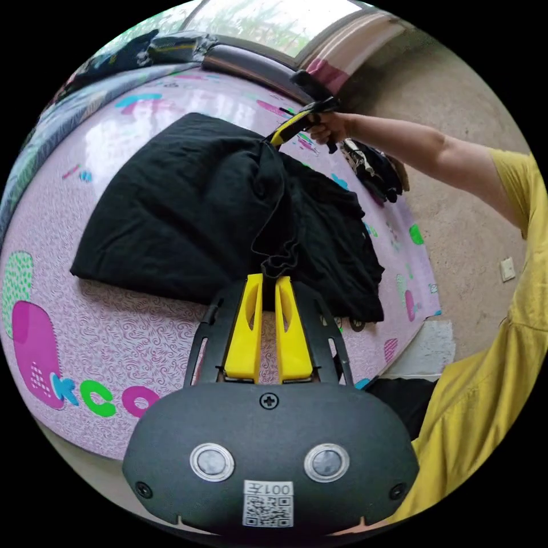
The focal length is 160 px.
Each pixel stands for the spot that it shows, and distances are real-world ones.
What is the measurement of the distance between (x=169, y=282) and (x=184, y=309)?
2.9 centimetres

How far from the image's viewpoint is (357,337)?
24.8 centimetres

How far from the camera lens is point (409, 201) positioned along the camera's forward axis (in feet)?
2.380

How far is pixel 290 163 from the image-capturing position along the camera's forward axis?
0.302m

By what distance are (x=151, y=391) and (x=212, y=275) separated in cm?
12.6

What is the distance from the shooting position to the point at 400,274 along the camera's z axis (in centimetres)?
50.6

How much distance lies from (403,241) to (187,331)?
3.236 feet

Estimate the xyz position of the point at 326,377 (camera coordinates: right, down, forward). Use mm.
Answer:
(22, 43, 60)

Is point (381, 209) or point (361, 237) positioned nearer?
point (361, 237)

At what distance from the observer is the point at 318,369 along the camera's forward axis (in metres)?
0.063

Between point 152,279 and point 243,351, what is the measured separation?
11.1 centimetres

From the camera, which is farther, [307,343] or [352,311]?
[352,311]

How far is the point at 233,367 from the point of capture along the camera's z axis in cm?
6.2

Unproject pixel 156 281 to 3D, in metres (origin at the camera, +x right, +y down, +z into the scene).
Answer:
(-0.106, 0.003, 0.119)

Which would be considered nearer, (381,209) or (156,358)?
(156,358)

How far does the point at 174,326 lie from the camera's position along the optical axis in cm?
12.5

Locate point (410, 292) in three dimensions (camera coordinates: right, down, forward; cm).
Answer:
(57.0, 6.1, 53.6)

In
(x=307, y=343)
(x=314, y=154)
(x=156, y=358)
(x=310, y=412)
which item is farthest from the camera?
(x=314, y=154)

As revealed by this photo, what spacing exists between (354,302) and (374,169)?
0.672 m

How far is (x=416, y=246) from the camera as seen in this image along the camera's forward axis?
719 millimetres

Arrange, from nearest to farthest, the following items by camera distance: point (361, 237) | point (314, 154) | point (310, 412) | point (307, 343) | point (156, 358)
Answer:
1. point (310, 412)
2. point (307, 343)
3. point (156, 358)
4. point (361, 237)
5. point (314, 154)

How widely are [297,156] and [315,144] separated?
0.835 ft

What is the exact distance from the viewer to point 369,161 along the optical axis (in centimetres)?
52.2
